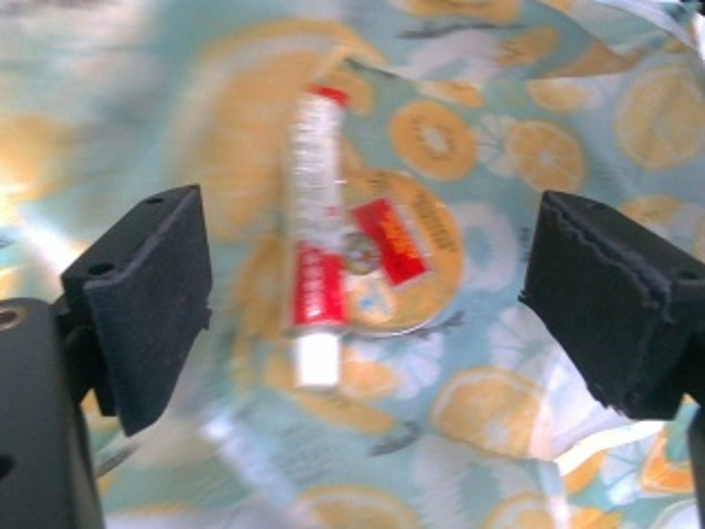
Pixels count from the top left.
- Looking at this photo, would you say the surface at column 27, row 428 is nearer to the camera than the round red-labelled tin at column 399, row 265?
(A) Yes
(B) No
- (A)
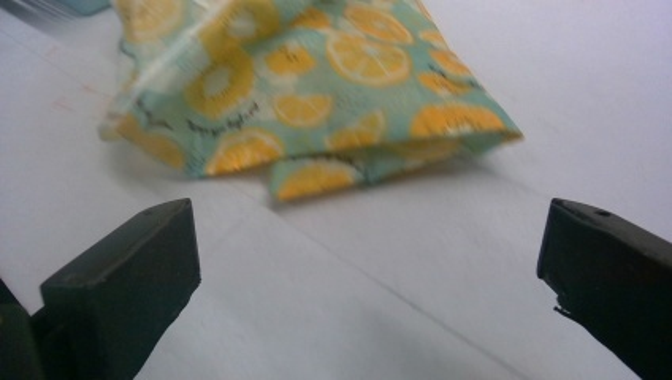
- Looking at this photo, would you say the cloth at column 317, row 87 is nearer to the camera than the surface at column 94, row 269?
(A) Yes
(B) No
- (B)
